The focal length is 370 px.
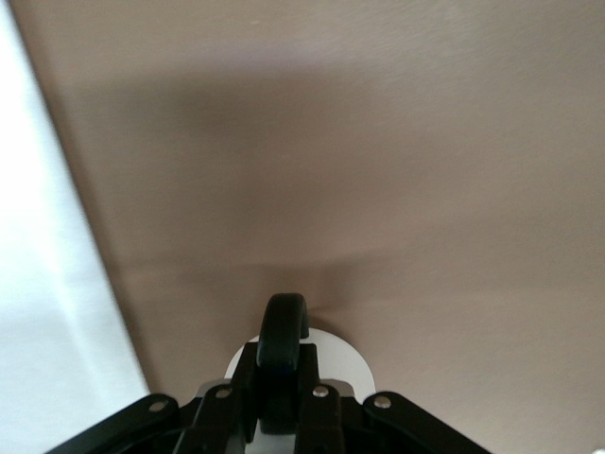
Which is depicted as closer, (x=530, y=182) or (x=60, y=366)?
(x=530, y=182)

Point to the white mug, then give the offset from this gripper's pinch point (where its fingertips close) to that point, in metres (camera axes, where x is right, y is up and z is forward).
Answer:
(345, 363), offset (0.032, -0.012, 0.030)

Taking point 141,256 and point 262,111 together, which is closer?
point 262,111

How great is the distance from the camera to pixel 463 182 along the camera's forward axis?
17.6 centimetres

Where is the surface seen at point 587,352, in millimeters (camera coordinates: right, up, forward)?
(162, -71, 208)

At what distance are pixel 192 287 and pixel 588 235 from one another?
8.27 inches

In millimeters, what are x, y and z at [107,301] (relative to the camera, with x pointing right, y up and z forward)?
(-116, -43, 213)

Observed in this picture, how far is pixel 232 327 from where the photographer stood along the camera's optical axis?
0.706 feet

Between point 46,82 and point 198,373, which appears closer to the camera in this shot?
point 46,82

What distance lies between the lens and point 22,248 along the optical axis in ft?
0.666

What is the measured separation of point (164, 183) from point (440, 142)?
137 millimetres

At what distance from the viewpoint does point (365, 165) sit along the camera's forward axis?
6.93 inches

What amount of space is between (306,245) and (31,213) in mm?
149

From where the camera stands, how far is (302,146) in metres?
0.174

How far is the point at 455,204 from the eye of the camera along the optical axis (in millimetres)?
181

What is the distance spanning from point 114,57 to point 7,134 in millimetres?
71

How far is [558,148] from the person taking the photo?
16.8 cm

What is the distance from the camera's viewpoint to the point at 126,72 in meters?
0.166
